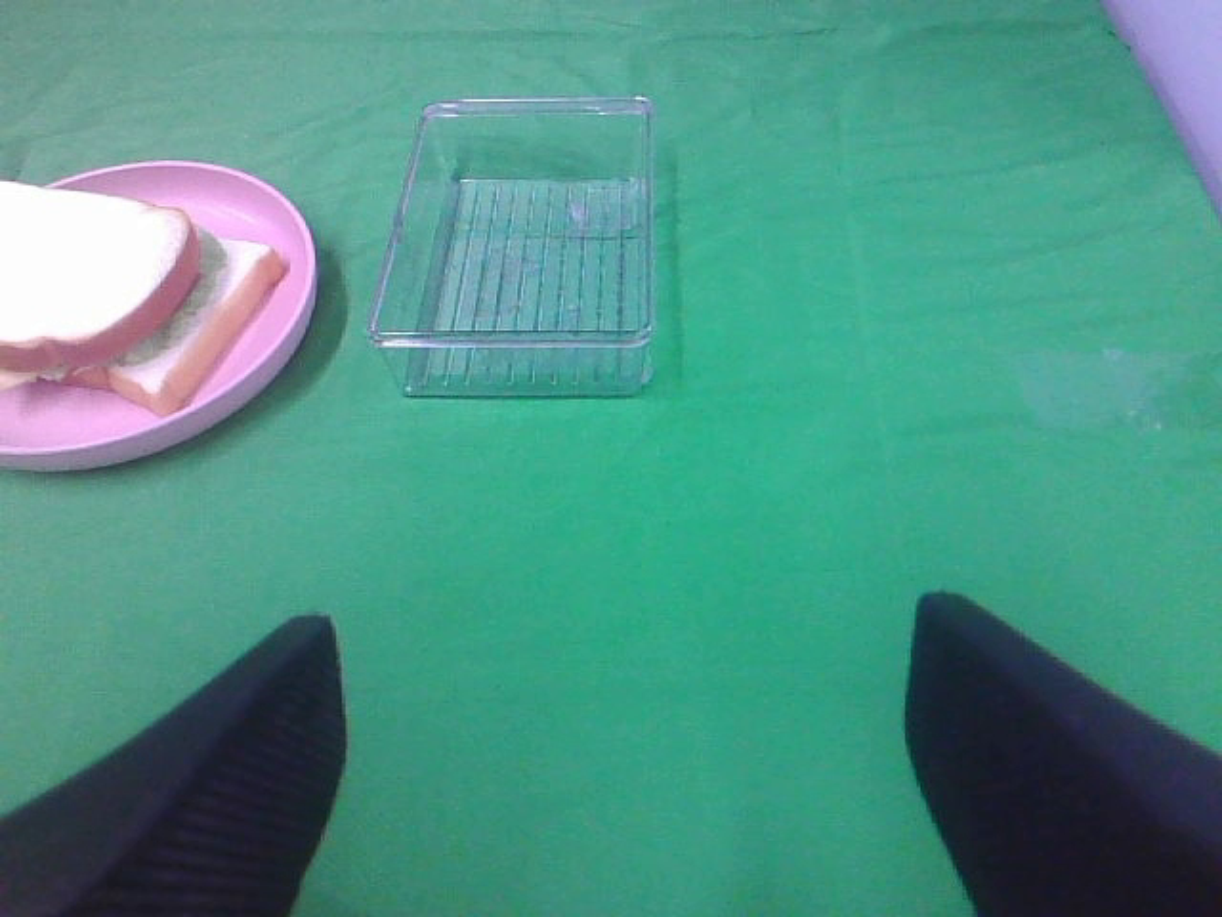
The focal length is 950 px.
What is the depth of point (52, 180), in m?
0.58
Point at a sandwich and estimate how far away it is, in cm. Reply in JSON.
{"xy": [125, 300], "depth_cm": 44.4}
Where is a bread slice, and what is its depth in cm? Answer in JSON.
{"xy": [100, 266], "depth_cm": 45.8}
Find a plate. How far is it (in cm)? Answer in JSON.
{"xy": [58, 428], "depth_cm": 45.6}
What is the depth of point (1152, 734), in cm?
8.4
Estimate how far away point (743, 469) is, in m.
0.43
